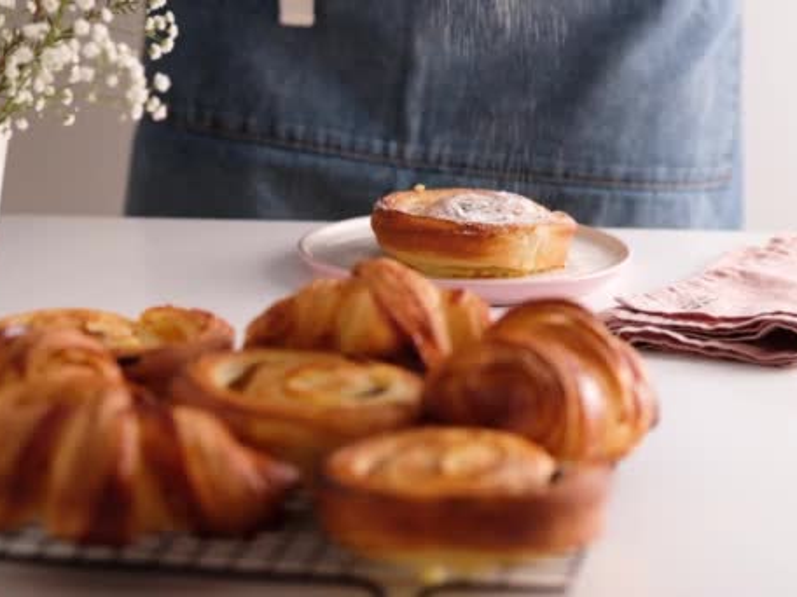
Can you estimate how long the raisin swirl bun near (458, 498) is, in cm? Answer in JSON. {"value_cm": 10.5}
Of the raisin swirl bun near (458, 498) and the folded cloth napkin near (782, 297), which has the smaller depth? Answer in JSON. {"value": "raisin swirl bun"}
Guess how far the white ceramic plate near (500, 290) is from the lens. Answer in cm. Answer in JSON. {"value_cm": 129.0}
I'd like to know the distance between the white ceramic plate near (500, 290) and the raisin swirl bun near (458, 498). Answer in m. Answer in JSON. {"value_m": 0.431}
